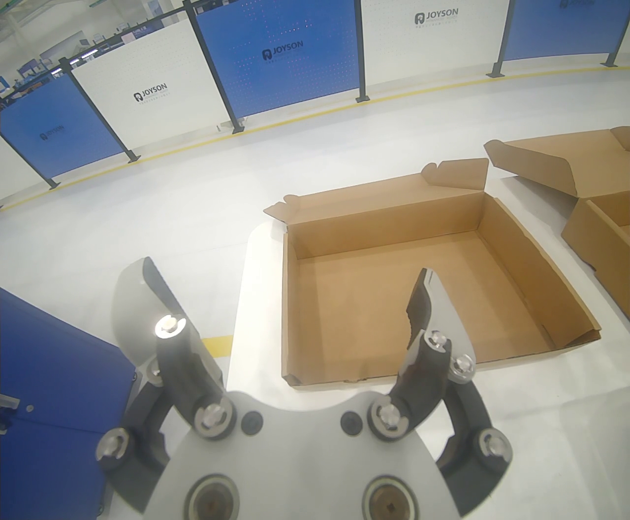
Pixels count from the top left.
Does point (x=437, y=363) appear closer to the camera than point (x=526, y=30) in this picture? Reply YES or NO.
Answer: YES.
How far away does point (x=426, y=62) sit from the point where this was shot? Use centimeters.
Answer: 237 centimetres or so.
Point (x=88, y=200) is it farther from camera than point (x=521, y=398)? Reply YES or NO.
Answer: YES.
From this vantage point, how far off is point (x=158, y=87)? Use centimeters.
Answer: Looks like 249 centimetres.
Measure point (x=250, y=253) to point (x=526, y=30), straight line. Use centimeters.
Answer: Close to 361 centimetres.
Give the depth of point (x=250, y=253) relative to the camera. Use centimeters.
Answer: 45 centimetres.
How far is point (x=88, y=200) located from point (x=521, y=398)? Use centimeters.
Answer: Around 375 centimetres, point to point.
